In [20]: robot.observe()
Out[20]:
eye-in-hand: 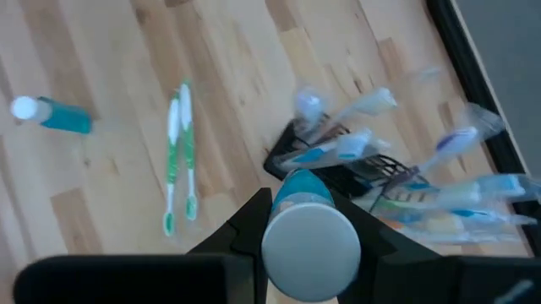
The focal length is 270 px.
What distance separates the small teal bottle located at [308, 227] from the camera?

6.5 cm

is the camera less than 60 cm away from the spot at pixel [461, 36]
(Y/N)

Y

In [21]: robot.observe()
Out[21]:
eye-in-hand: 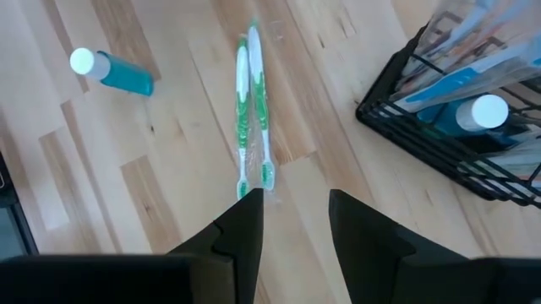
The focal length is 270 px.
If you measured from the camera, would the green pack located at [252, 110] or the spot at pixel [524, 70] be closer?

the spot at pixel [524, 70]

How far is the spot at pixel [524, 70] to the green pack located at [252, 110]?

22.3 cm

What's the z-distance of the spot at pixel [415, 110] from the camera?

21.2 cm

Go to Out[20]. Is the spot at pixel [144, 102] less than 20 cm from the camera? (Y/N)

N

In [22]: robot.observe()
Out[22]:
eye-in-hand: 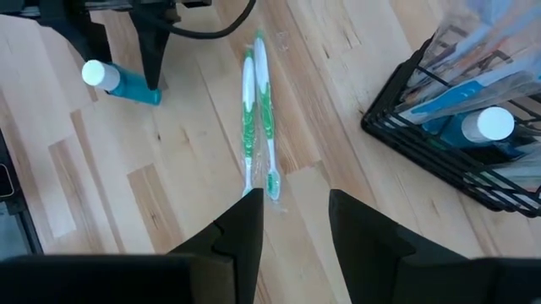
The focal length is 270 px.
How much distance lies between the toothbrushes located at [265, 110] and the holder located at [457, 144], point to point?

17.8 cm

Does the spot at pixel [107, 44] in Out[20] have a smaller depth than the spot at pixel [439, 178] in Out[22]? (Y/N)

N

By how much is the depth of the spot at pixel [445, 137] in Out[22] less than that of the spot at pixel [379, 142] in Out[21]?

7.2 cm

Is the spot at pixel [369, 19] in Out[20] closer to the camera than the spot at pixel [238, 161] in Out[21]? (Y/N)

N

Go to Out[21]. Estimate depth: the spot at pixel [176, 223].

31.7 cm

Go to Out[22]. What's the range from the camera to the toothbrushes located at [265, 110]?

29.7 cm

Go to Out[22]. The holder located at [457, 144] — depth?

21.7 cm

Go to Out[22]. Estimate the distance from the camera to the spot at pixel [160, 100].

32.3 cm

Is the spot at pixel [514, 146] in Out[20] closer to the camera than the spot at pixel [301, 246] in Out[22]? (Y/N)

N

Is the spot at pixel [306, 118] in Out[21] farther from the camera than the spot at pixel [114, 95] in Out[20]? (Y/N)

N

